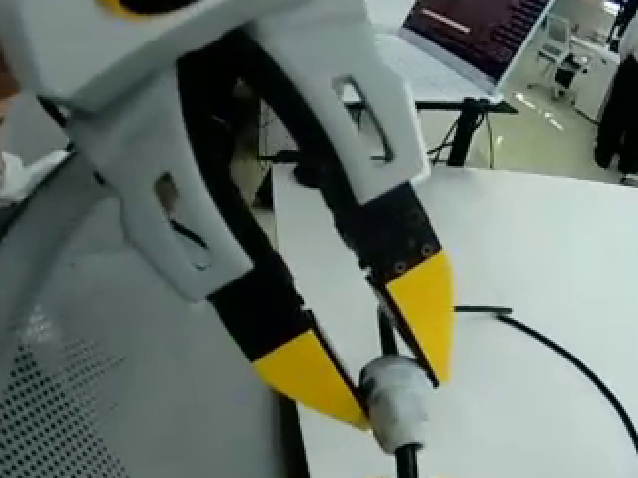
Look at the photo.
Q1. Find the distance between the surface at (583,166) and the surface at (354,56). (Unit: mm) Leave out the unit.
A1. 3385

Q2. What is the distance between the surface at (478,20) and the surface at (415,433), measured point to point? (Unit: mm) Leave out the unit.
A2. 655

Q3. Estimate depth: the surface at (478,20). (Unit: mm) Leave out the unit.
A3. 571

